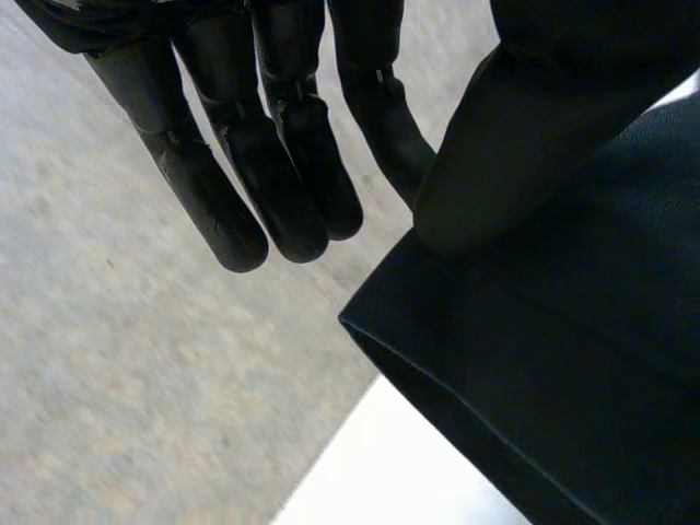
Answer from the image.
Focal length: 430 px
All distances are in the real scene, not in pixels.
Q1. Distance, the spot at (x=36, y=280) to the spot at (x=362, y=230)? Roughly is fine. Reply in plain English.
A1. The spot at (x=36, y=280) and the spot at (x=362, y=230) are 354 millimetres apart.

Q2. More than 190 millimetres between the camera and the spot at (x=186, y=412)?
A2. yep

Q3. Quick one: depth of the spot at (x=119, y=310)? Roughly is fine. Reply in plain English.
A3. Measured from the camera, the spot at (x=119, y=310) is 449 millimetres away.

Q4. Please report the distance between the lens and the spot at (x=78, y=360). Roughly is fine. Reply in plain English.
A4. The z-distance from the camera to the spot at (x=78, y=360) is 434 millimetres.

